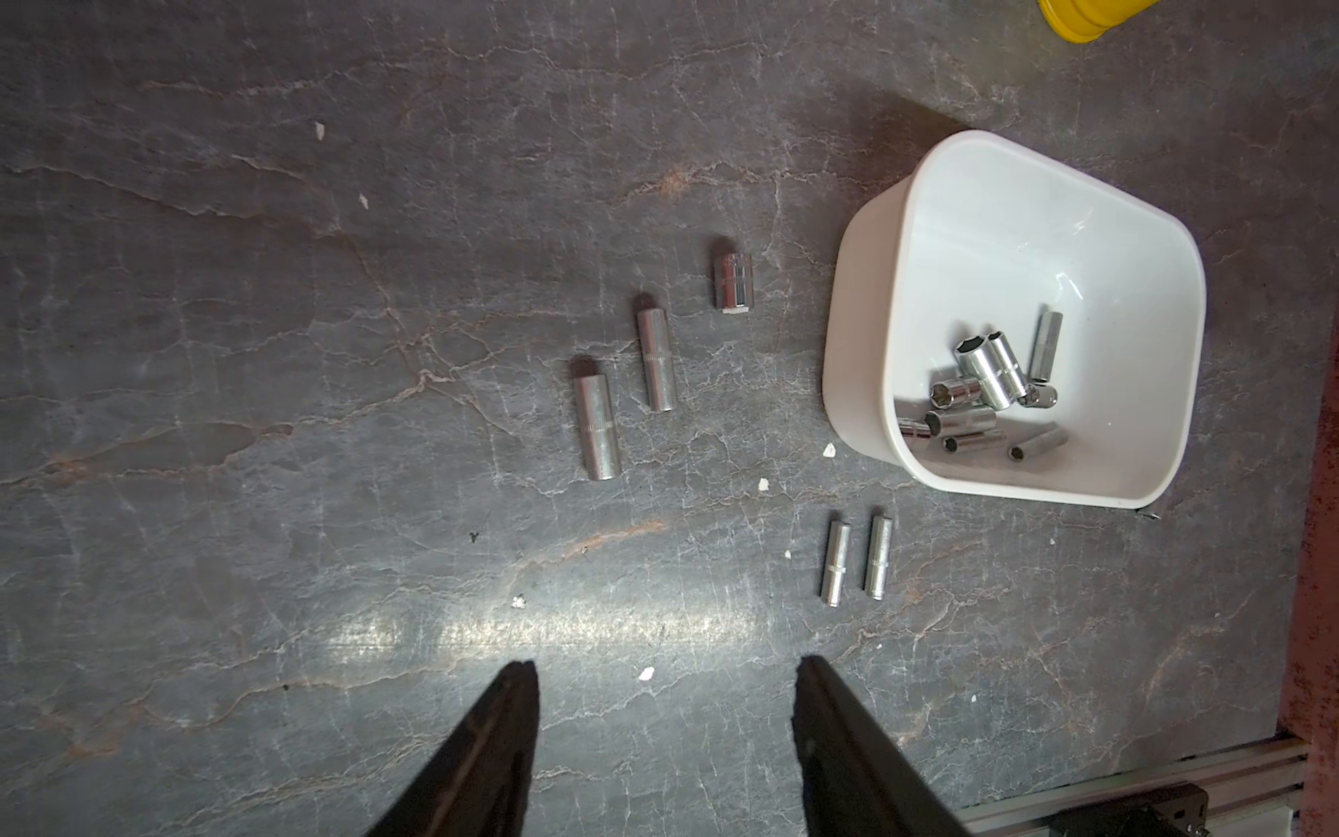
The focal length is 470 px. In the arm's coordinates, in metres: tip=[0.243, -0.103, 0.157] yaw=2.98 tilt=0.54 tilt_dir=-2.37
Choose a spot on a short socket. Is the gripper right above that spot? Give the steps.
Short socket: pixel (950, 393)
Where the gripper would land: (564, 511)
Gap right in the image ~ 0.235 m
Gap up in the image ~ 0.054 m
Image right, in the arm's axes = (cos(yaw), sin(yaw)) = (cos(2.98), sin(2.98)) = (-0.987, 0.161)
Image up, in the arm's axes = (-sin(yaw), cos(yaw)) = (-0.161, -0.987)
Move = gap right * image right + gap up * image up = 0.235 * (-0.987, 0.161) + 0.054 * (-0.161, -0.987) = (-0.241, -0.015) m
Goal = tip + move = (0.243, -0.103) + (-0.241, -0.015) = (0.002, -0.118) m
Distance to move = sqrt((-0.241)**2 + (-0.015)**2) = 0.241 m
Lined up (within 0.02 m)? 0.241 >= 0.02, so no
